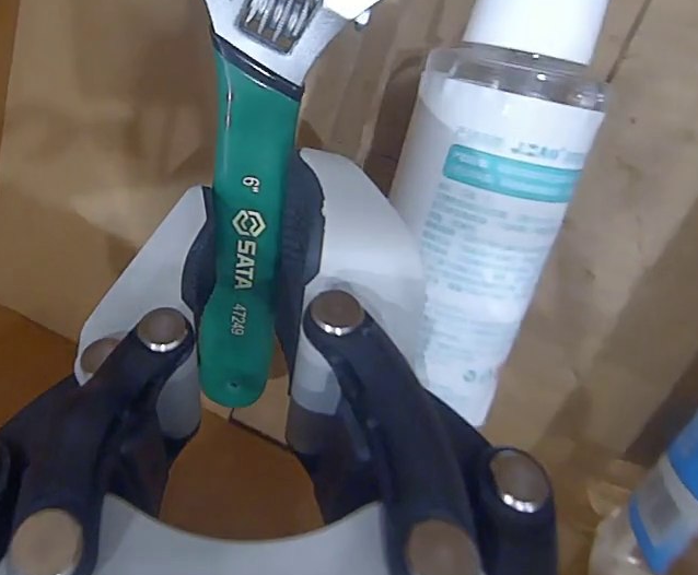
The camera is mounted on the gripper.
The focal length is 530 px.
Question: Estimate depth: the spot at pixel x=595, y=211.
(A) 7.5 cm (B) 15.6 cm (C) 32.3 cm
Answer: B

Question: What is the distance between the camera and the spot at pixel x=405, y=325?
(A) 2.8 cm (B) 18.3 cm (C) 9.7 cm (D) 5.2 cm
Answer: C

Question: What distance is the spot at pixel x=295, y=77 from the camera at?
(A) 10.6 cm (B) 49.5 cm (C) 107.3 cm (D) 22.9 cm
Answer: A

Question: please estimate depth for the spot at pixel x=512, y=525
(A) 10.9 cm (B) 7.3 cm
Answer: B

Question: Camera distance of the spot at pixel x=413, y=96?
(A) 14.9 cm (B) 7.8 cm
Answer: A

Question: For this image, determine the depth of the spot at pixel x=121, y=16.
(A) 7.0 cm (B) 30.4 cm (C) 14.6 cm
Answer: C

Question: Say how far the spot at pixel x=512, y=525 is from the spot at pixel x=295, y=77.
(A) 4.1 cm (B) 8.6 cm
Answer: B

